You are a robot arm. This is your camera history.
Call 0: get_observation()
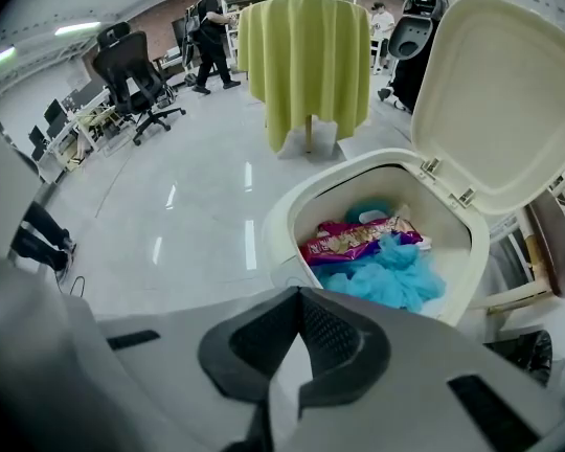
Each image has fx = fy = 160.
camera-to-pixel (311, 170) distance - 76.8 centimeters
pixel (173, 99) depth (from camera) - 199.8 centimeters
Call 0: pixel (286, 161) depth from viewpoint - 82.6 centimeters
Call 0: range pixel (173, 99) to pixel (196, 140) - 210.9 centimeters
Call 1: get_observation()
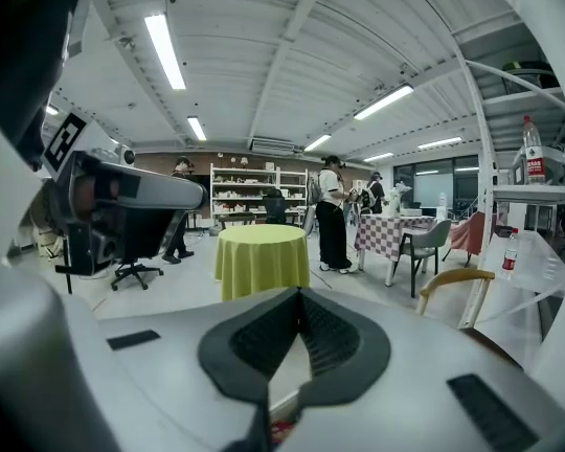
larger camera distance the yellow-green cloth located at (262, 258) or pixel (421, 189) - pixel (421, 189)
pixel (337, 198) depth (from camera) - 176.8 centimeters
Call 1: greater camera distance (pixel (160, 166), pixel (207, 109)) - pixel (160, 166)
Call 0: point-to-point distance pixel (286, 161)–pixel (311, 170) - 15.6 centimeters
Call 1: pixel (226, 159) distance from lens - 469.3 centimeters
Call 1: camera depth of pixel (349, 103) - 239.4 centimeters
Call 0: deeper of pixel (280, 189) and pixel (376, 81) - pixel (376, 81)
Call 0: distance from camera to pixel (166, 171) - 95.7 centimeters
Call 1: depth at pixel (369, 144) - 437.9 centimeters
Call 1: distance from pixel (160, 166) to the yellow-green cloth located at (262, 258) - 549.6 centimeters
